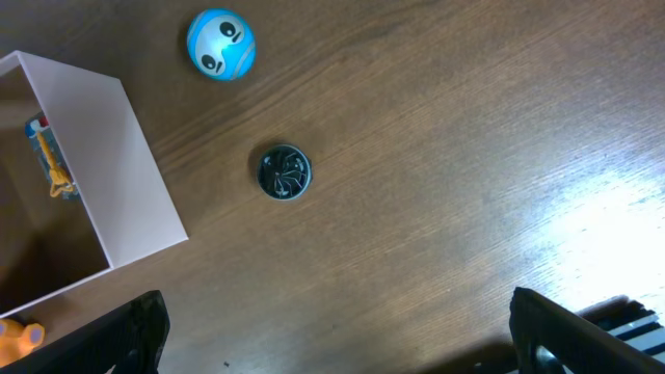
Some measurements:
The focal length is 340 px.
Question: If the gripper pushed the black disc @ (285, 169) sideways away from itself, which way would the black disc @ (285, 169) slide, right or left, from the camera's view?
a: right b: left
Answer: b

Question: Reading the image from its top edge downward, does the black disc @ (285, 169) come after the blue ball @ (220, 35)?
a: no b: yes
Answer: b

